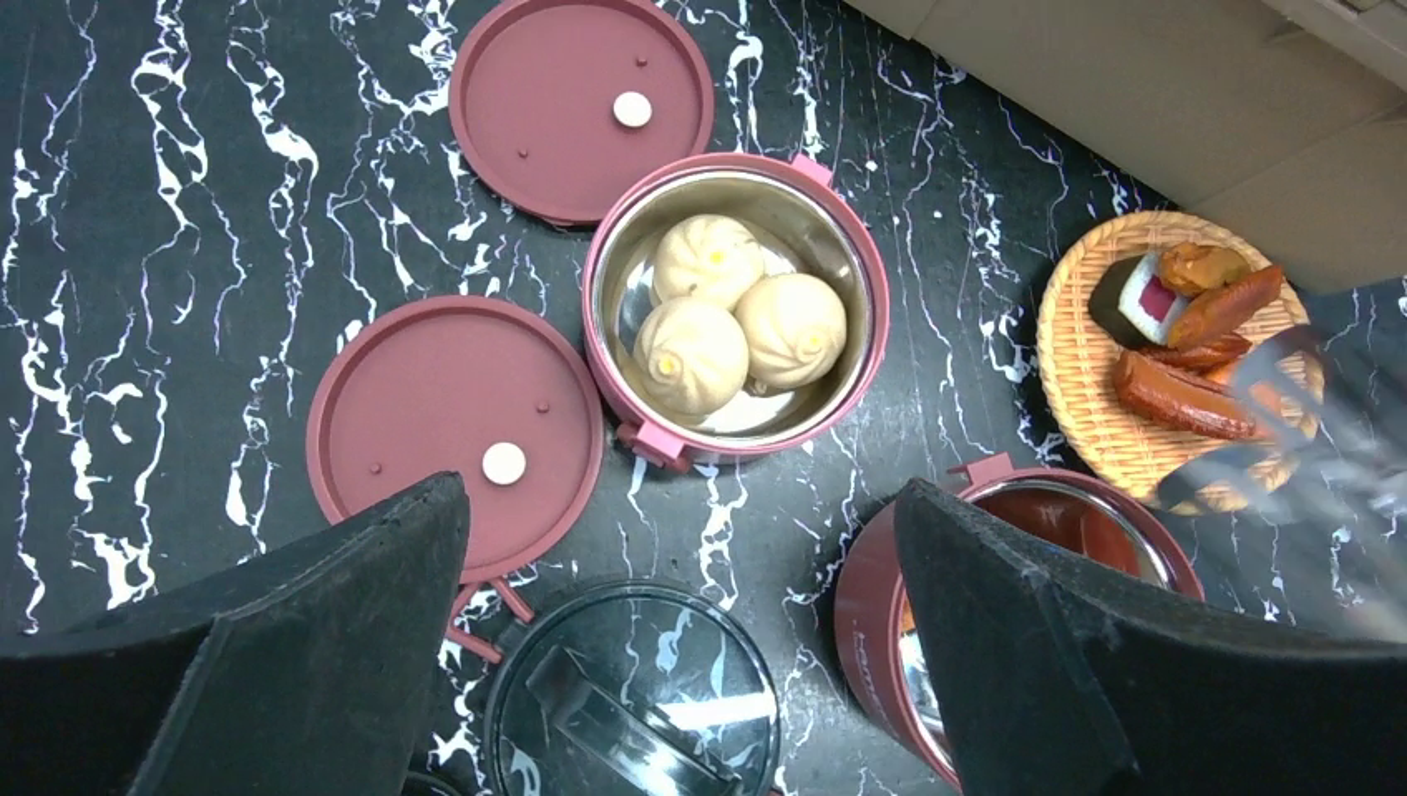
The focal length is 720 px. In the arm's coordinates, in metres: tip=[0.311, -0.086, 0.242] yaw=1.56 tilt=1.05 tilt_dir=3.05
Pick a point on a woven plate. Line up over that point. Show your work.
Woven plate: pixel (1130, 448)
Where the gripper would land: (620, 513)
Offset right in the picture ≈ 0.286 m
Offset up in the picture ≈ 0.038 m
Picture right, in the arm's axes = (cos(yaw), sin(yaw)) = (cos(1.56), sin(1.56)) = (0.011, 1.000)
Picture up, in the arm's axes = (-sin(yaw), cos(yaw)) = (-1.000, 0.011)
Move = offset right × picture right + offset up × picture up = 0.286 × (0.011, 1.000) + 0.038 × (-1.000, 0.011) = (-0.035, 0.286) m
Target = tip + move = (0.311, -0.086) + (-0.035, 0.286) = (0.276, 0.200) m
Distance to move = √((-0.035)² + 0.286²) = 0.288 m
Lined up already (within 0.02 m)? 0.288 ≥ 0.02, so no
